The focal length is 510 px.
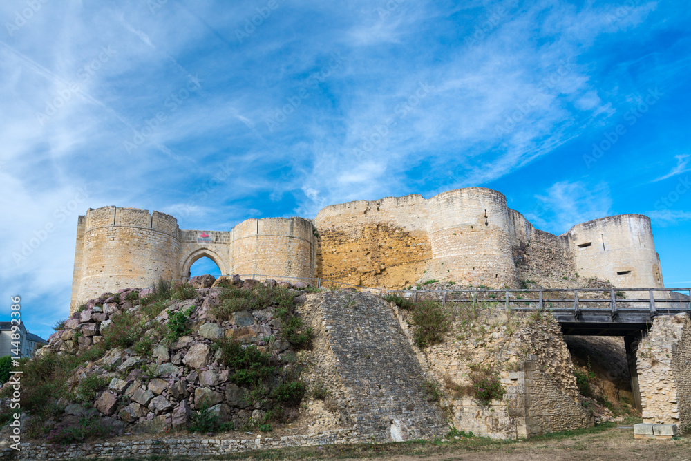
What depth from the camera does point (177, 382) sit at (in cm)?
1230

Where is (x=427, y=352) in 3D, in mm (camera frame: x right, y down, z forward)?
(2475, 3696, 15359)

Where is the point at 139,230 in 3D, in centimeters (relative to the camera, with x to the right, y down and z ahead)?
(-932, 0, 2303)

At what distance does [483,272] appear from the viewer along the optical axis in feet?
72.8

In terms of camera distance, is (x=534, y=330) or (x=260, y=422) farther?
(x=534, y=330)

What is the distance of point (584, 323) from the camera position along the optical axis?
52.0ft

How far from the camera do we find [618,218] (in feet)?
88.4

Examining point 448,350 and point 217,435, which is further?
point 448,350

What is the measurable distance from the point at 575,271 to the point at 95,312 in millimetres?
23897

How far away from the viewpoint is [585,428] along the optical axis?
1395 centimetres

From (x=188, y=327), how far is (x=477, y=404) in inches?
316

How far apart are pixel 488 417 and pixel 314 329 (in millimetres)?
5280

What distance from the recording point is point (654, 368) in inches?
538

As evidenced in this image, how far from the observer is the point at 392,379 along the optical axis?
13703mm

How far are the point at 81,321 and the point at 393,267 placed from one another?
14.3 metres

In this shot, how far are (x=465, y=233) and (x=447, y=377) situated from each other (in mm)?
9848

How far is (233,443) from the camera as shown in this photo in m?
11.1

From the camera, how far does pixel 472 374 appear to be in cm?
1391

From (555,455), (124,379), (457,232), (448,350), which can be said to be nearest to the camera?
(555,455)

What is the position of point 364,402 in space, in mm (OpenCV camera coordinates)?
(469, 4242, 12531)

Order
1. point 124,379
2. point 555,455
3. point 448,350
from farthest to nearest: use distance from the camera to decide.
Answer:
point 448,350 > point 124,379 > point 555,455

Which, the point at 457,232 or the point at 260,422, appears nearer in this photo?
the point at 260,422

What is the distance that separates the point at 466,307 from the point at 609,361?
6.79m
